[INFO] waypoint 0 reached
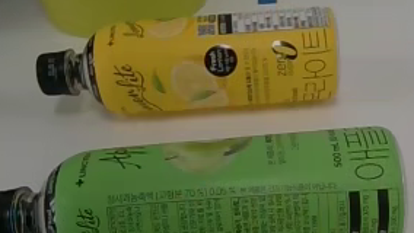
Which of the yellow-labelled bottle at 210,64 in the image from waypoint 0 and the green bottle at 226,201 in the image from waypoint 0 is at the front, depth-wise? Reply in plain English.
I'd say the green bottle.
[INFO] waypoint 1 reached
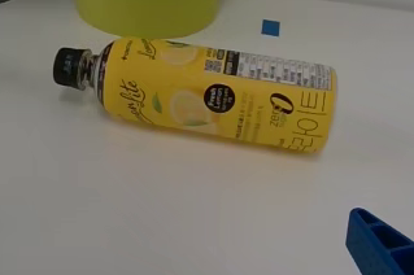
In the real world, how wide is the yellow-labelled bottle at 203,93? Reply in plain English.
Something like 0.061 meters.
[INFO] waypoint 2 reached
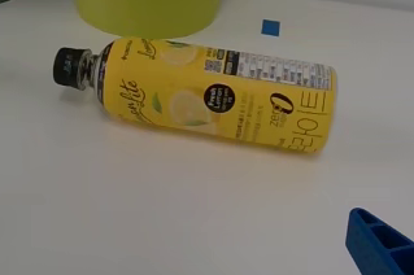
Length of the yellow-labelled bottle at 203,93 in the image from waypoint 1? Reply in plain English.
around 0.203 meters
